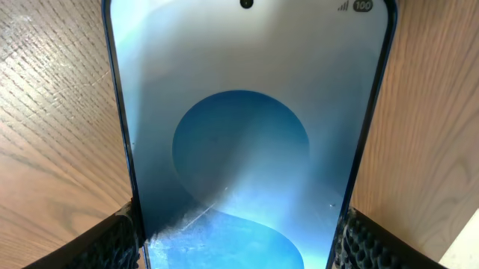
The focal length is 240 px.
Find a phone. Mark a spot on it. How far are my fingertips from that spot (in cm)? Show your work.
Where the fingertips would meet: pixel (239, 220), depth ≈ 9.5 cm
Phone: pixel (248, 75), depth ≈ 6.9 cm
Forward = object depth - fingertip depth = 6.9 - 9.5 = -2.6 cm
Right of the fingertips ≈ 0.3 cm
Down from the fingertips ≈ -5.1 cm
Total distance = sqrt(forward^2 + right^2 + down^2) = sqrt((-2.6)^2 + 0.3^2 + (-5.1)^2) = 5.7 cm
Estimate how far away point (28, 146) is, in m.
0.19
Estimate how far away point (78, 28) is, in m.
0.14
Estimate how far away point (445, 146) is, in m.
0.32
